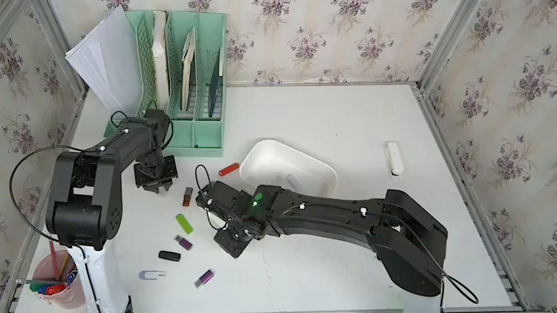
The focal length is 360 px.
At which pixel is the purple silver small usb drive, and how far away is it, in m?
(184, 242), 0.885 m
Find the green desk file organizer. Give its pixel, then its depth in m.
(180, 73), 1.028 m
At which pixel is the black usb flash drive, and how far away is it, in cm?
(175, 257), 86.2 cm
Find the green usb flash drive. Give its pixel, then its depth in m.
(185, 225), 0.912 m
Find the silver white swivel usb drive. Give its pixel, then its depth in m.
(152, 275), 0.826 m
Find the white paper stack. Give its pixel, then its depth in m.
(117, 76), 0.992 m
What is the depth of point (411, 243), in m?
0.47
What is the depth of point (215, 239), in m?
0.75
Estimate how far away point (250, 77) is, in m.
1.25
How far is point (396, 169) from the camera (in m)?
0.98
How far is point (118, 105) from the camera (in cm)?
103.6
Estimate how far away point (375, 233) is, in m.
0.47
